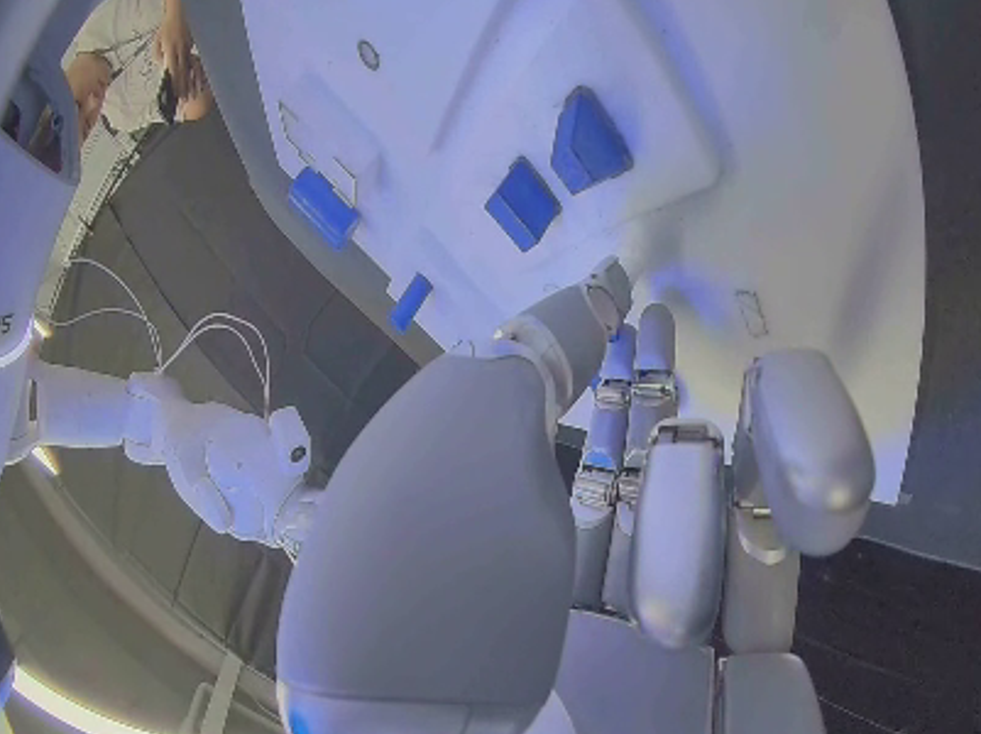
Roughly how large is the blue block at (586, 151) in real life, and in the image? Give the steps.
Physical size: about 2.0 cm
Edges: (562, 111), (604, 180)
Size in the image = sqrt((604 - 562)^2 + (180 - 111)^2) = 81 px
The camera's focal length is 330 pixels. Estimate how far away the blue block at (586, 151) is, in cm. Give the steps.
Distance = focal length * physical size / size in the image = 330 * 2.0 / 81 = 8.1 cm
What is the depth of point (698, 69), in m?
0.062
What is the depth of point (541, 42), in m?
0.073
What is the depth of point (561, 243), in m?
0.133
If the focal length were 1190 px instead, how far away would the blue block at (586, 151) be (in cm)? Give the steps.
Distance = focal length * physical size / size in the image = 1190 * 2.0 / 81 = 29.4 cm
